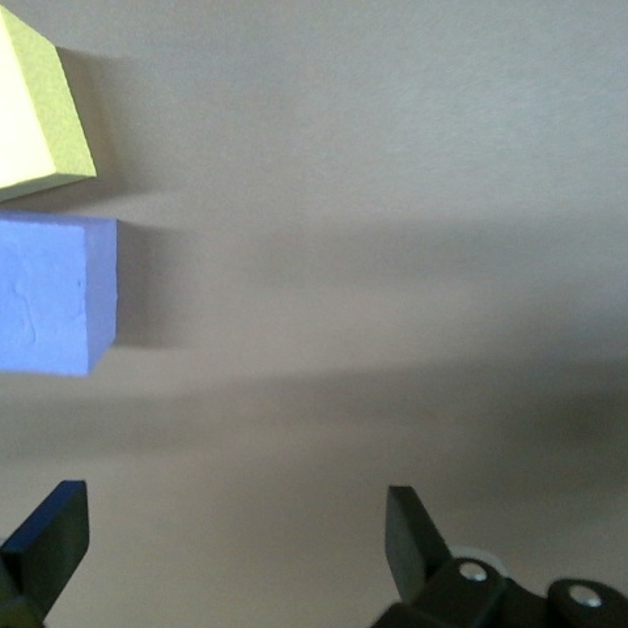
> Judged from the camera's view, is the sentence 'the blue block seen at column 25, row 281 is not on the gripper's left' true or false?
False
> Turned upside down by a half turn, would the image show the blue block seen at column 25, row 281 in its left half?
No
